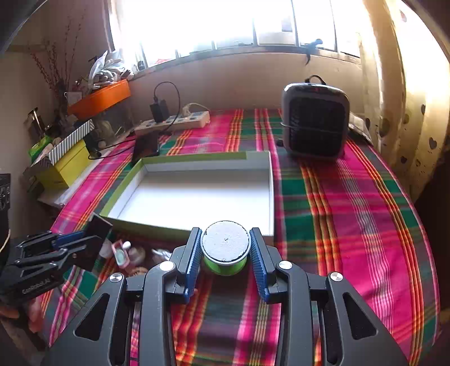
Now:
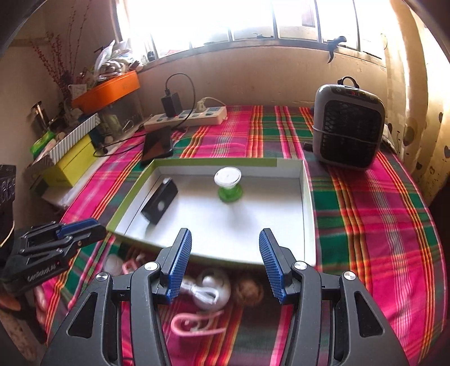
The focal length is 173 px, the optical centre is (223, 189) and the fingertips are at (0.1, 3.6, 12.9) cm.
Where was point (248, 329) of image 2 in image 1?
[217, 298]
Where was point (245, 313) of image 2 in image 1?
[214, 283]
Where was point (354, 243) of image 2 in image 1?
[320, 223]
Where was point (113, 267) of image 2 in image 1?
[104, 248]
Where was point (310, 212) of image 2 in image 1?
[272, 193]
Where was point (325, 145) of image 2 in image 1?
[293, 138]
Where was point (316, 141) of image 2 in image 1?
[285, 136]
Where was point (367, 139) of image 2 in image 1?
[332, 129]
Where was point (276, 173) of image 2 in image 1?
[247, 165]
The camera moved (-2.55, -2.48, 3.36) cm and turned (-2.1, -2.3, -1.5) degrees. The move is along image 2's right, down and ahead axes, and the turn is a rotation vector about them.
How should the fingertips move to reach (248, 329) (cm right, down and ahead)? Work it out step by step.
Match in image 1: (217, 298)
Lens distortion: too large to triangulate
Depth ≈ 11.9 cm
Right of the camera ≈ 2.2 cm
Down from the camera ≈ 12.8 cm
Offset = (right, down, depth) - fingertips = (2.2, 12.8, 11.9) - (0.1, 3.6, 12.9) = (2.1, 9.2, -1.0) cm
Between the fingers? no
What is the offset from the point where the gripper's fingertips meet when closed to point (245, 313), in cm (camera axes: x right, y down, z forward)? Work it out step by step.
Match in image 1: (214, 283)
Lens distortion: too large to triangulate
Depth ≈ 13.1 cm
Right of the camera ≈ 2.0 cm
Down from the camera ≈ 11.7 cm
Offset = (right, down, depth) - fingertips = (2.0, 11.7, 13.1) - (0.1, 3.6, 12.9) = (1.9, 8.1, 0.2) cm
Between the fingers? no
